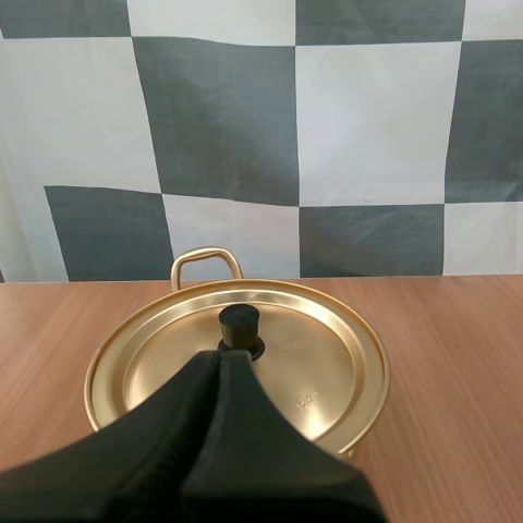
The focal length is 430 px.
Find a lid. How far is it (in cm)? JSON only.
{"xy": [315, 360], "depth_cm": 25.1}
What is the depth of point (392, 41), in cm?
40.4
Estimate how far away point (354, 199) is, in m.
0.452
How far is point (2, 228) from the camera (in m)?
0.531
